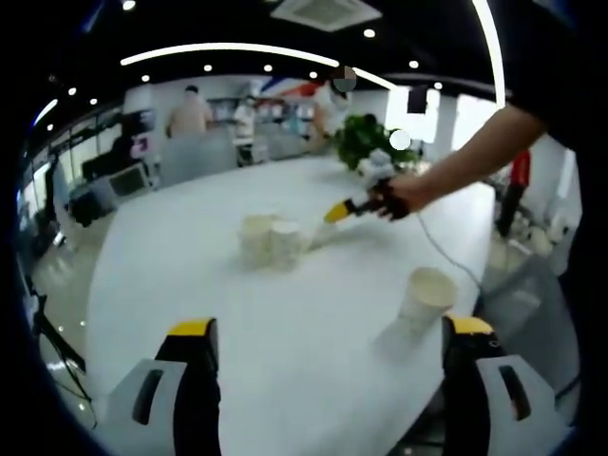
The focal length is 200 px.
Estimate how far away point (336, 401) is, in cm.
17.5
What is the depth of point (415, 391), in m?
0.18
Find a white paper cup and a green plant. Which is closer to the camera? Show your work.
White paper cup: pixel (286, 235), depth ≈ 33.2 cm
Green plant: pixel (362, 135), depth ≈ 70.5 cm
Compare the depths: 33.2 < 70.5
Answer: white paper cup
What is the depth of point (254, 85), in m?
3.94
